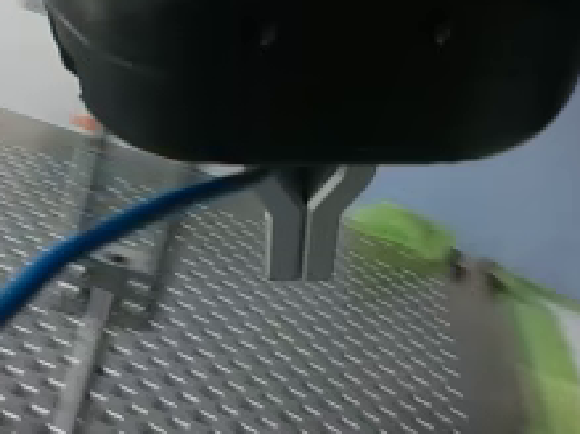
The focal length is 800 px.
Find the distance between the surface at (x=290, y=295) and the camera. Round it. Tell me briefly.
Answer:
Roughly 50 centimetres.
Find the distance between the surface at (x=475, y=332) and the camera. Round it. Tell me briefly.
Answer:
Roughly 53 centimetres.
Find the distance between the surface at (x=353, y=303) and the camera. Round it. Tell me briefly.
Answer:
Roughly 52 centimetres.
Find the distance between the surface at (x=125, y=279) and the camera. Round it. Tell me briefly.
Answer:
Roughly 23 centimetres.
